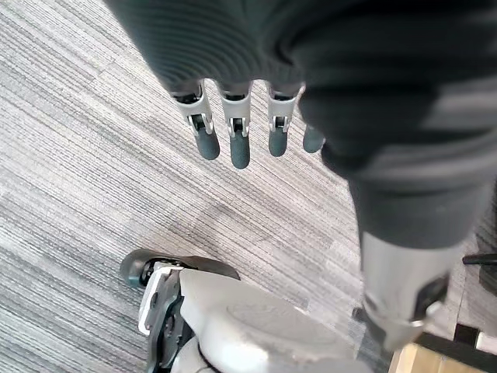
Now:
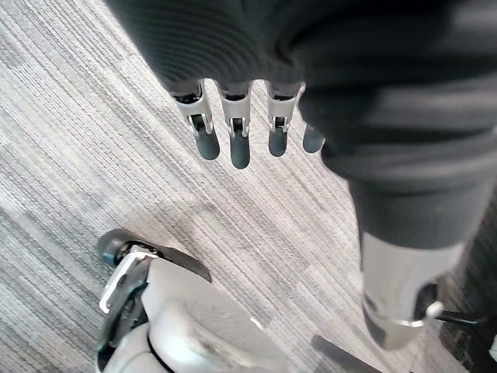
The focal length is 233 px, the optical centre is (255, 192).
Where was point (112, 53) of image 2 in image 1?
[81, 75]
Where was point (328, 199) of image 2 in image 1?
hidden
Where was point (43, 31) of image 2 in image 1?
[7, 71]
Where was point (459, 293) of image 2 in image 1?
[491, 233]
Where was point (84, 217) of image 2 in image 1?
[100, 246]
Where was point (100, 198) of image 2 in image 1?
[111, 224]
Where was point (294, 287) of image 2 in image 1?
[323, 267]
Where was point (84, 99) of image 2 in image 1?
[67, 130]
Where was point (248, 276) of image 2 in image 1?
[274, 266]
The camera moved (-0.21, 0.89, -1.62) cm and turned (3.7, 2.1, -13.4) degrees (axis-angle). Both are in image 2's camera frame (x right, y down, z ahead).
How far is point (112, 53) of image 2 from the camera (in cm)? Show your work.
Match in image 1: (81, 75)
Lens distortion: small
Without the rotation = (81, 75) rotated by (-3.7, -2.1, 13.4) degrees = (104, 53)
Disparity in x = 104 − 112 = -8 px, too small to triangulate
Estimated depth ≈ 42.1 cm
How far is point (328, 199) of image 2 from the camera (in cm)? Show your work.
Match in image 1: hidden, so can't triangulate
Estimated depth ≈ 52.6 cm
